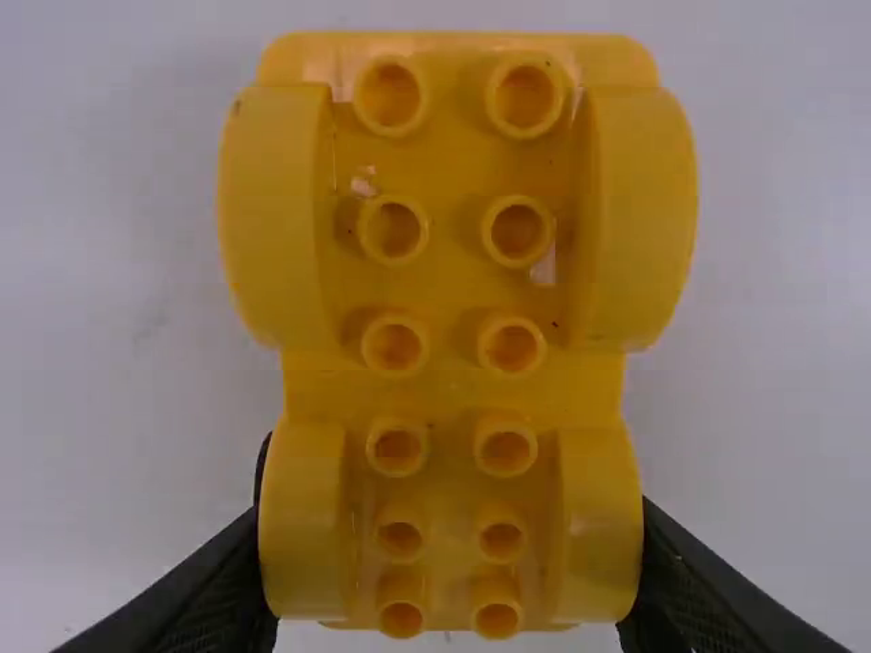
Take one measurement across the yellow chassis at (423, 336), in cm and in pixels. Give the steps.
True span ≈ 5.5 cm
Endpoints: (255, 336), (659, 336)
Apparent span = 659 - 255 = 404 px
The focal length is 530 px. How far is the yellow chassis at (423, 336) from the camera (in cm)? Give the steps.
Depth = focal length × true span / apparent span = 530 × 5.5 / 404 = 7.2 cm
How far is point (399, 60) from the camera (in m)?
0.064
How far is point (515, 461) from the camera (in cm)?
8.0
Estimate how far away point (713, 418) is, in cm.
11.7
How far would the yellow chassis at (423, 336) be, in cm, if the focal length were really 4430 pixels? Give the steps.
Depth = focal length × true span / apparent span = 4430 × 5.5 / 404 = 60.3 cm
